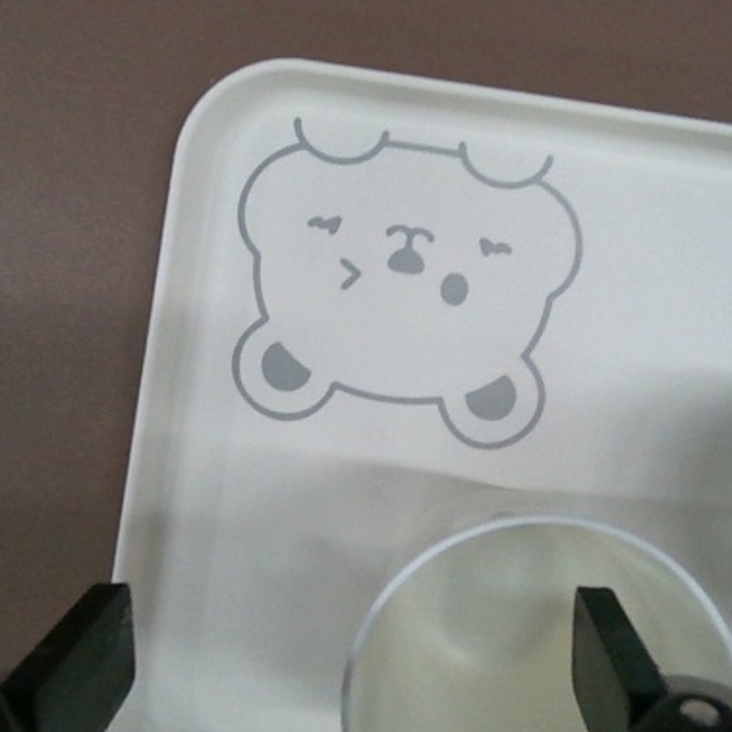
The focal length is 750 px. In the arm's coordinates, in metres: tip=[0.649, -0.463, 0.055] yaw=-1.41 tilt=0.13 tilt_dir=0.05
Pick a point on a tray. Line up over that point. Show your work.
Tray: pixel (452, 306)
Spot straight below the gripper: (363, 561)
Offset right in the picture ≈ 0.028 m
Offset up in the picture ≈ 0.075 m
Picture right, in the arm's axes = (cos(yaw), sin(yaw)) = (cos(-1.41), sin(-1.41)) = (0.160, -0.987)
Picture up, in the arm's axes = (-sin(yaw), cos(yaw)) = (0.987, 0.160)
Move = offset right × picture right + offset up × picture up = 0.028 × (0.160, -0.987) + 0.075 × (0.987, 0.160) = (0.079, -0.016) m
Goal = tip + move = (0.649, -0.463) + (0.079, -0.016) = (0.728, -0.479) m
Distance to move = √(0.079² + (-0.016)²) = 0.081 m
Lined up already (within 0.02 m)? 0.081 ≥ 0.02, so no
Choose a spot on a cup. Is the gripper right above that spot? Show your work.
Cup: pixel (460, 711)
Spot straight below the gripper: (363, 561)
Offset right in the picture ≈ 0.027 m
Offset up in the picture ≈ -0.036 m
Picture right, in the arm's axes = (cos(yaw), sin(yaw)) = (cos(-1.41), sin(-1.41)) = (0.160, -0.987)
Picture up, in the arm's axes = (-sin(yaw), cos(yaw)) = (0.987, 0.160)
Move = offset right × picture right + offset up × picture up = 0.027 × (0.160, -0.987) + (-0.036) × (0.987, 0.160) = (-0.031, -0.032) m
Goal = tip + move = (0.649, -0.463) + (-0.031, -0.032) = (0.618, -0.495) m
Distance to move = √((-0.031)² + (-0.032)²) = 0.045 m
Lined up (within 0.02 m)? 0.045 ≥ 0.02, so no
